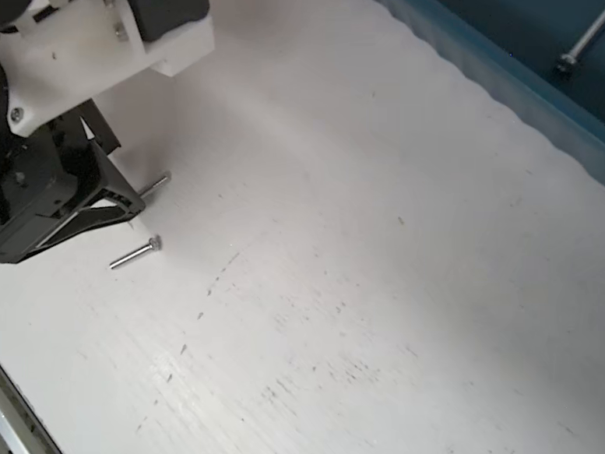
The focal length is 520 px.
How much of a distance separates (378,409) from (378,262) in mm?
61

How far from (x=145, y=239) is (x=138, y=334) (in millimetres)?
50

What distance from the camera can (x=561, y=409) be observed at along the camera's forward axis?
233 mm

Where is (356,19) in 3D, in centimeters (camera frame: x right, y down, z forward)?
(2.6, -10.4, 28.5)

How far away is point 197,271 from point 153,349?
0.047 metres

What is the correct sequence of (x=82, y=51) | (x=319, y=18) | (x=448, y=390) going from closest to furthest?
(x=82, y=51) → (x=448, y=390) → (x=319, y=18)

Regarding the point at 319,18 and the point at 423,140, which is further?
the point at 319,18

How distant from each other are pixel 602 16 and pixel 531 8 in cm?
2.7

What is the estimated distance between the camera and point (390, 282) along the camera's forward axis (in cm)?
25.7

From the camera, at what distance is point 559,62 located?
0.252m

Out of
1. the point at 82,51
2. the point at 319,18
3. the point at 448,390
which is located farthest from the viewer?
the point at 319,18

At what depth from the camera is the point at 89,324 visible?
292 millimetres

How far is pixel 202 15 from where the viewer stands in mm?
206

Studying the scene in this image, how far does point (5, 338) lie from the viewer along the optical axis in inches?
12.00

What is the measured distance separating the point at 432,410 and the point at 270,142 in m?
0.142

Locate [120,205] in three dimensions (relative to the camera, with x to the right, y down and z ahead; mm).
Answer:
(-93, -10, 255)

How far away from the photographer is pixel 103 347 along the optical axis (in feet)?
0.943

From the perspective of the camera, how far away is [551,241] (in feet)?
0.801

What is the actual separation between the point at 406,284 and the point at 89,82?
0.162 m

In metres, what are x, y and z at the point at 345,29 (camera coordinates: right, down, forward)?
(0.021, -0.099, 0.286)

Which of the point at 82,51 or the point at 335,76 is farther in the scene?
the point at 335,76

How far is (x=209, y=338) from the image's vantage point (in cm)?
27.3

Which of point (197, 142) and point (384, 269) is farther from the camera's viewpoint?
point (197, 142)
